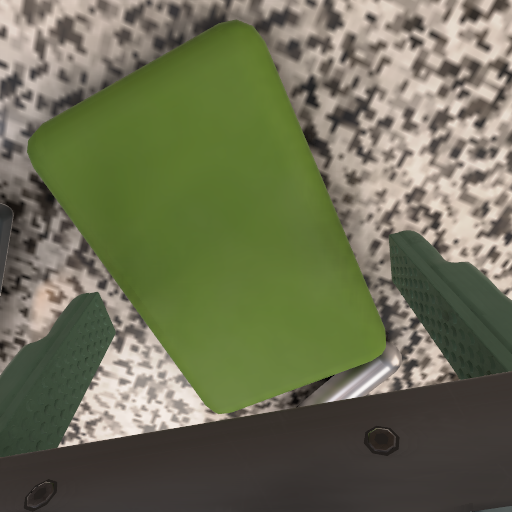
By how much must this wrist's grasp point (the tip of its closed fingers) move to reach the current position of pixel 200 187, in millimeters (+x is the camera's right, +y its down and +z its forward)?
(-17, -37, -3)

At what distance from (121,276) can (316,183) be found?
0.292ft

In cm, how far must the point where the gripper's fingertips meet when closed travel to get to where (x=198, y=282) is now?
2.5

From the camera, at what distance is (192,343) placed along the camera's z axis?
180 mm

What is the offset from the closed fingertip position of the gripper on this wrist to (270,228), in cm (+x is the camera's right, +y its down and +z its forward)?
(1.0, -2.2, 0.4)

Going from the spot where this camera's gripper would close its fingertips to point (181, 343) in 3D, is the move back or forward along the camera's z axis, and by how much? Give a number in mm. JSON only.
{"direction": "forward", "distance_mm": 28}

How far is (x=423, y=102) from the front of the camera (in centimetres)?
16.2

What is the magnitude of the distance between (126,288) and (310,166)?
0.301ft

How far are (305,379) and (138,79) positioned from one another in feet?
0.480

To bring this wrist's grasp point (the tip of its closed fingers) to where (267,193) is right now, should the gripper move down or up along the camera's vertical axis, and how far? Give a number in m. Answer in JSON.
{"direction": "up", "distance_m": 0.035}

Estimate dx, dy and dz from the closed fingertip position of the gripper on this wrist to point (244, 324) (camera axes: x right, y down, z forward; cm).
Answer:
(-0.1, 1.9, 2.3)

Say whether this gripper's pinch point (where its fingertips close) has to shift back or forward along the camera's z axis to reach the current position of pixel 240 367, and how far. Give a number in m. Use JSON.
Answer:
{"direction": "forward", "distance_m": 0.034}

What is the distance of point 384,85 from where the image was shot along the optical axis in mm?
159

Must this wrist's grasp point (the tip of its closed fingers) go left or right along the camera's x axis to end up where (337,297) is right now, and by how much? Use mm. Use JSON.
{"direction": "right", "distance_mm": 39}

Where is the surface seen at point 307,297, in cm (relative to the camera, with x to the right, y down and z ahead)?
(2.2, 1.8, 17.0)

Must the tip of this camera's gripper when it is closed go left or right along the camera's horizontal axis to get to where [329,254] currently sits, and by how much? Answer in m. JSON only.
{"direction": "right", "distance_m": 0.034}

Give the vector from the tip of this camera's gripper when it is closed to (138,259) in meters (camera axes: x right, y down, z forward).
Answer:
(-0.044, -0.010, 0.010)

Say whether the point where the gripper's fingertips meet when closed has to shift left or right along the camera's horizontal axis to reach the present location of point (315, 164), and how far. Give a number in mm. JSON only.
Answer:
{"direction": "right", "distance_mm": 28}

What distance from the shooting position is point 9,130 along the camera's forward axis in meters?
0.165

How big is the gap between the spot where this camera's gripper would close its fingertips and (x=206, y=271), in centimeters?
2.1
